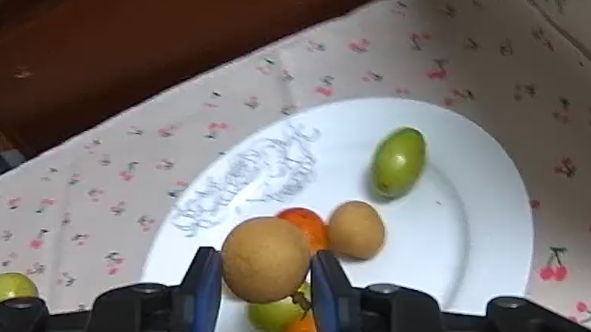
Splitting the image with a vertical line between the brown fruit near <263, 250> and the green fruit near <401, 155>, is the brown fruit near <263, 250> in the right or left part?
Left.
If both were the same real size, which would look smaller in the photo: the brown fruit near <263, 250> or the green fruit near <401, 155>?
The green fruit.
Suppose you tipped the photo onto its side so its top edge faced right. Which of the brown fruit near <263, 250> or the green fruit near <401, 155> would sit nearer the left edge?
The brown fruit.
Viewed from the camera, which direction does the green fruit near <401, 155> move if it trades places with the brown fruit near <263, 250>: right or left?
Left.
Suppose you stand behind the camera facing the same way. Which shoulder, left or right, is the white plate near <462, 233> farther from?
Left.
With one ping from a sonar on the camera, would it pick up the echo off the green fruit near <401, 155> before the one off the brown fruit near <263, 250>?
No.
